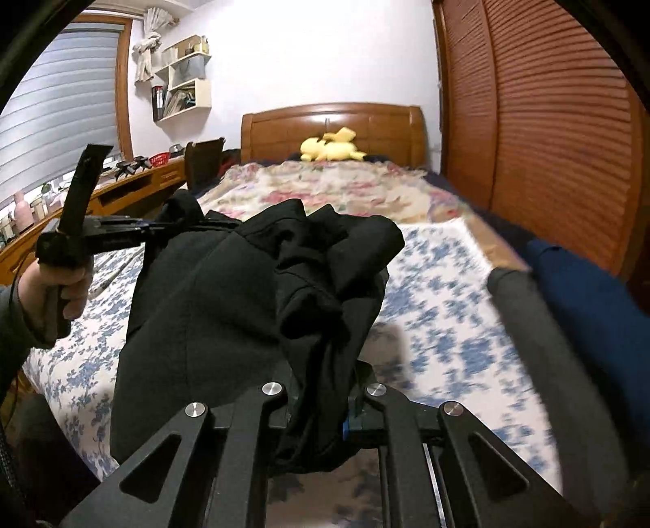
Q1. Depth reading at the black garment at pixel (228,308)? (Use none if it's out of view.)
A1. Maybe 11.9 centimeters.

